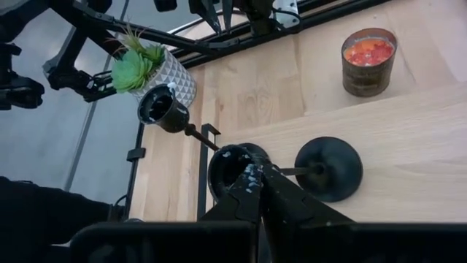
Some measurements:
1. Where does the orange-filled jar sit laterally compared with the fingertips?
Right: 203 millimeters
2. camera image wise should i go up or down to be aiming at the orange-filled jar
Up
3. Estimate how much forward motion is left before the fingertips draw level with the orange-filled jar.
Approximately 302 millimeters
